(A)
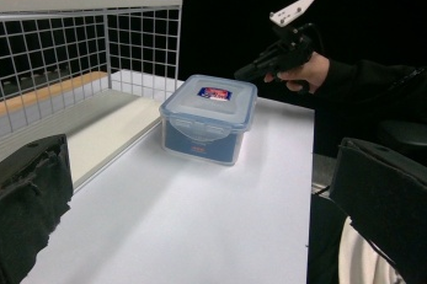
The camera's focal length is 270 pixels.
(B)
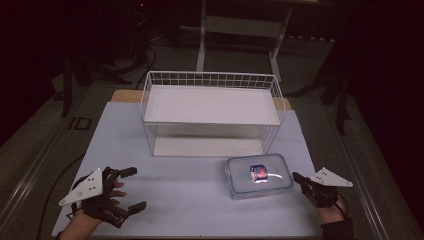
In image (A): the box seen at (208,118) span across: 12.1 cm
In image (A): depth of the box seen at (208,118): 35.3 cm
